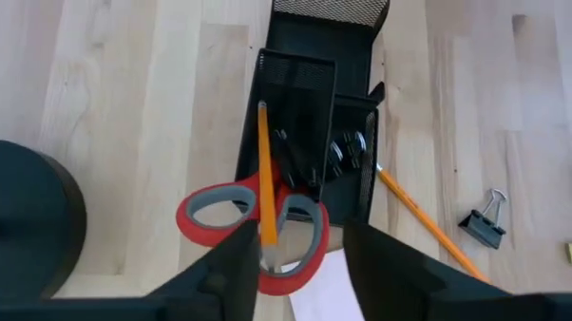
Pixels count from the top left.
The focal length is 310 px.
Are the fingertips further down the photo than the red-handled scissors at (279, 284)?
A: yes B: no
B
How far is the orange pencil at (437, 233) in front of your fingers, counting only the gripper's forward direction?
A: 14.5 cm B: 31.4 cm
A
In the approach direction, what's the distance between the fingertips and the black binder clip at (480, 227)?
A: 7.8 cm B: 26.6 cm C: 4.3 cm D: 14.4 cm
D
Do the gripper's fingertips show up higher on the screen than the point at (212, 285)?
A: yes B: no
A
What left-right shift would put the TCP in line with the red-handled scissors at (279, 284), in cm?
0.6 cm left
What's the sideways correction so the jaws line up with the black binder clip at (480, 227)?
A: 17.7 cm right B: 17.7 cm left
A
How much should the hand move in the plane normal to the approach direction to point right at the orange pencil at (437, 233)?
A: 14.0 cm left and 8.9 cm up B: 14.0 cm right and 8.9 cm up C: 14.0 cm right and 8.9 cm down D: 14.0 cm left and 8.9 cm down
C
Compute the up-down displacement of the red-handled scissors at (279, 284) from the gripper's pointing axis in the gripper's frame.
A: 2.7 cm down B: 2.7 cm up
A
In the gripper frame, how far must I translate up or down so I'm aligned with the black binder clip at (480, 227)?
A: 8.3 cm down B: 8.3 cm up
A
